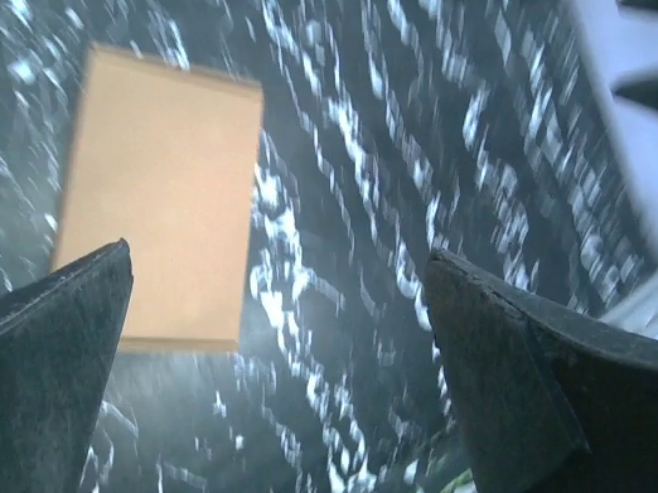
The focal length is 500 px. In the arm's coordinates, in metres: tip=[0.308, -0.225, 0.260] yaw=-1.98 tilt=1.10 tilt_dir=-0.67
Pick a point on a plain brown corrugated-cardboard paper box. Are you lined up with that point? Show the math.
Plain brown corrugated-cardboard paper box: pixel (165, 146)
Going straight down, the gripper lands at: (129, 268)
Error right in the picture ~ 0.014 m
Error up in the picture ~ 0.086 m
Picture right, in the arm's axes = (cos(yaw), sin(yaw)) = (cos(-1.98), sin(-1.98)) = (-0.398, -0.917)
Picture up, in the arm's axes = (-sin(yaw), cos(yaw)) = (0.917, -0.398)
Move = error right * picture right + error up * picture up = 0.014 * (-0.398, -0.917) + 0.086 * (0.917, -0.398) = (0.073, -0.047) m
Goal = tip + move = (0.308, -0.225) + (0.073, -0.047) = (0.381, -0.272) m
Distance to move = sqrt(0.073**2 + (-0.047)**2) = 0.087 m
Lined up (within 0.02 m)? 0.087 >= 0.02, so no
